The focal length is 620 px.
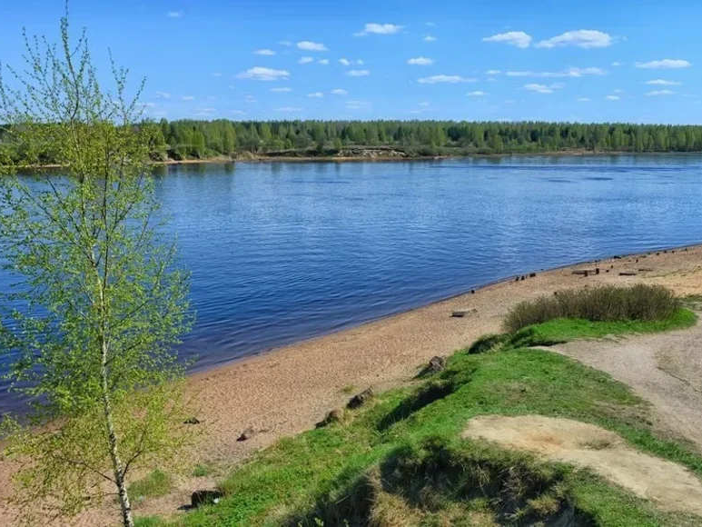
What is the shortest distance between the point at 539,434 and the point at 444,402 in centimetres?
320

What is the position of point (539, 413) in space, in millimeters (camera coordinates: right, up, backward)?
(3692, -2938, -12127)

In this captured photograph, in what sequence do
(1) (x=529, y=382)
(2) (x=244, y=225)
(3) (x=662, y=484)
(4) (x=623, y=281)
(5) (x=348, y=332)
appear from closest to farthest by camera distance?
(3) (x=662, y=484) < (1) (x=529, y=382) < (5) (x=348, y=332) < (4) (x=623, y=281) < (2) (x=244, y=225)

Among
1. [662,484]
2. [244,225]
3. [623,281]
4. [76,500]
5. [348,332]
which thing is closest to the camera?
[662,484]

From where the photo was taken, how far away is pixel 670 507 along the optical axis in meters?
8.17

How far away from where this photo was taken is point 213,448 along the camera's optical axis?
1697cm

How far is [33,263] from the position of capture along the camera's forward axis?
33.8ft

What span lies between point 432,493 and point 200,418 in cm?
1132

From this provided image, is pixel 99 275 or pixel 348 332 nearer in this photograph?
pixel 99 275

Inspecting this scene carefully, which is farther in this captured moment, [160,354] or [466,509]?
[160,354]

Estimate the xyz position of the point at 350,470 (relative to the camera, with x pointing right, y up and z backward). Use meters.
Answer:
(-0.02, -3.73, -11.21)

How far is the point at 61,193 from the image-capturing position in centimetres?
1069

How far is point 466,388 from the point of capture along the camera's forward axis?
46.8 feet

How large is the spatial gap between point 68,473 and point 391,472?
6.78 metres

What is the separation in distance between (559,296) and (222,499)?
1385cm

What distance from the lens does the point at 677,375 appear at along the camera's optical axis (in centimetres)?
1499

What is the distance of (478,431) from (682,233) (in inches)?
2164

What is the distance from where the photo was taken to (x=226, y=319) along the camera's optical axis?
30.4m

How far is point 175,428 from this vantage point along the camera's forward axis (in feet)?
40.4

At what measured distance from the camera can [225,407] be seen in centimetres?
2011

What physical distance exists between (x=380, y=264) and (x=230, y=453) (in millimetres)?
27669

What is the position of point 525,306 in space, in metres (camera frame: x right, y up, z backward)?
(6.14, -1.52, -21.86)

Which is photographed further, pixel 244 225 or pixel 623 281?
pixel 244 225
